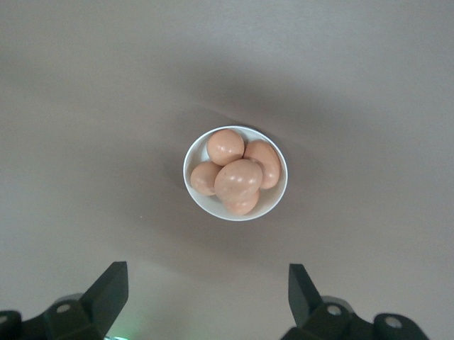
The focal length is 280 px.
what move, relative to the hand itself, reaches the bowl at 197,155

left: 1.0 inches / up: 2.3 inches / forward: 6.6 inches

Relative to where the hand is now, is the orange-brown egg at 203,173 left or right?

left

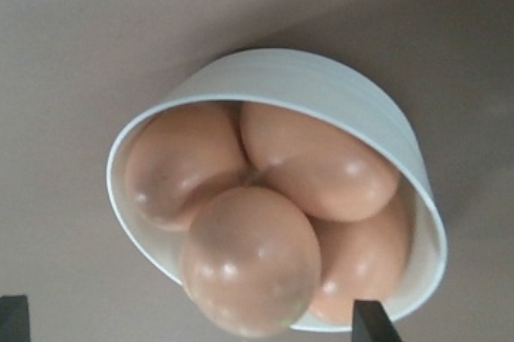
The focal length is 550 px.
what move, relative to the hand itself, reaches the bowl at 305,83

right: 1.3 inches / up: 2.7 inches / forward: 0.4 inches

